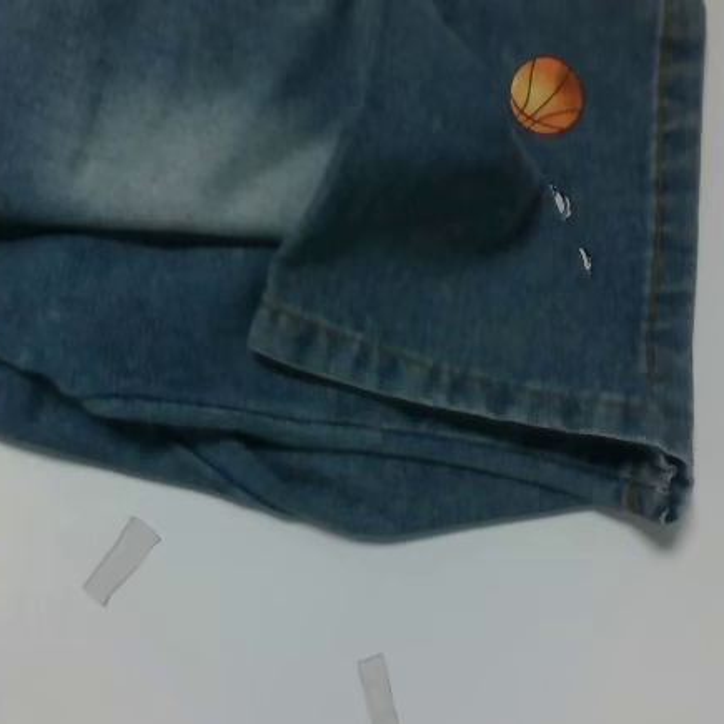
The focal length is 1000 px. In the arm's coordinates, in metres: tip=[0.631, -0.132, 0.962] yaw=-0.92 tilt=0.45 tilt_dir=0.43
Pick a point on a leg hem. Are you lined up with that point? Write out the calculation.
Leg hem: at (460, 391)
Spot straight below the gripper: (265, 527)
Error right in the picture ≈ 0.063 m
Error up in the picture ≈ 0.044 m
Picture right, in the arm's axes = (cos(yaw), sin(yaw)) = (cos(-0.92), sin(-0.92)) = (0.606, -0.796)
Picture up, in the arm's axes = (-sin(yaw), cos(yaw)) = (0.796, 0.606)
Move = error right × picture right + error up × picture up = 0.063 × (0.606, -0.796) + 0.044 × (0.796, 0.606) = (0.073, -0.023) m
Target = tip + move = (0.631, -0.132) + (0.073, -0.023) = (0.704, -0.155) m
Distance to move = √(0.073² + (-0.023)²) = 0.077 m
Lined up (within 0.02 m)? 0.077 ≥ 0.02, so no
